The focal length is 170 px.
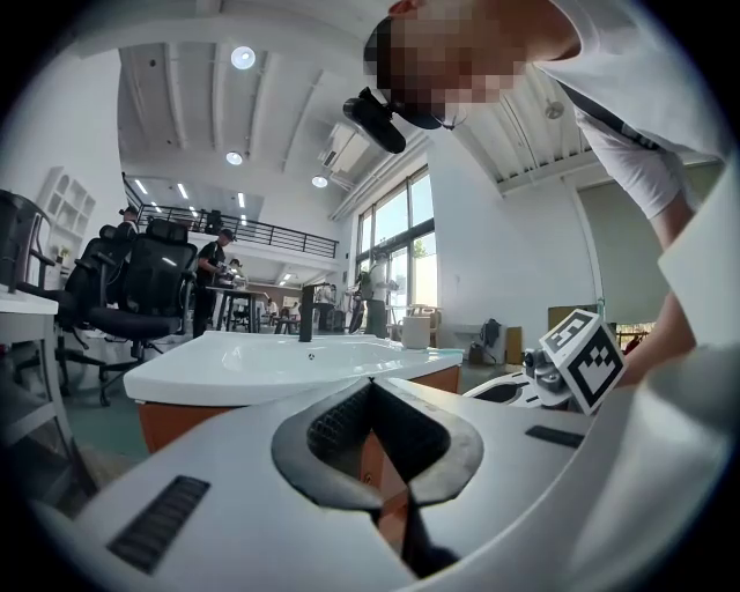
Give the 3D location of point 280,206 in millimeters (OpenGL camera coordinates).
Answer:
(-3791, 3761, -6423)

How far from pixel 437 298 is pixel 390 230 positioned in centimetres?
308.8

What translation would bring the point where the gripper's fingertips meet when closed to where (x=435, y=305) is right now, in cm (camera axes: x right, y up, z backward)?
(146.2, -18.8, -367.4)

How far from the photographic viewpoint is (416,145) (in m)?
3.934

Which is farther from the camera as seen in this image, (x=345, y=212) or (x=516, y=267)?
(x=345, y=212)

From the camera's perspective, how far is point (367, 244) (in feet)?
21.565

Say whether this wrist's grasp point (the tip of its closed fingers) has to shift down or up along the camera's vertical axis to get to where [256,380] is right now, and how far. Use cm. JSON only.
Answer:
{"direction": "down", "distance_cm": 6.2}

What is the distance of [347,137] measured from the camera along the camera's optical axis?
13.435ft

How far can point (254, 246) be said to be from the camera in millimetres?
5692

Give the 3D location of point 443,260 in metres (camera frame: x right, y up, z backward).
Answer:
(1.496, 0.705, -3.367)

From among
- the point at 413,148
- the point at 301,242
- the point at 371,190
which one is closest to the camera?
the point at 413,148

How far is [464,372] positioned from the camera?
184.4 centimetres

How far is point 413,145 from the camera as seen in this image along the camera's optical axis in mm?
3906

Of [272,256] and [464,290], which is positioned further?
[272,256]

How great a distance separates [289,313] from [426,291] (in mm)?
3233

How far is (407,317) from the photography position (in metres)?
0.539

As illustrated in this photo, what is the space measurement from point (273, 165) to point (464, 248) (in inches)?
316.11

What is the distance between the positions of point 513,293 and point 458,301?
98.5 cm

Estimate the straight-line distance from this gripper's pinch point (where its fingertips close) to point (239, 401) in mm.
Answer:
194

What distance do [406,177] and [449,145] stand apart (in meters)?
3.966

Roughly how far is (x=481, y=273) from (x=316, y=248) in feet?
21.745

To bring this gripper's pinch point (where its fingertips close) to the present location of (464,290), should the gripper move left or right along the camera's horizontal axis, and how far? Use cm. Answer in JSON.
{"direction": "right", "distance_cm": 170.8}

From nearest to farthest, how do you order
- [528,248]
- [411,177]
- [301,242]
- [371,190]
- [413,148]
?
[528,248]
[413,148]
[411,177]
[371,190]
[301,242]

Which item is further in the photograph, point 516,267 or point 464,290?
point 464,290

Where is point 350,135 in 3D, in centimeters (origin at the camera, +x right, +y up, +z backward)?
(-56.7, 471.2, -405.9)

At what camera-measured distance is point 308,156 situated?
549.7 cm

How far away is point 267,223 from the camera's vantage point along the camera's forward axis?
6.182 m
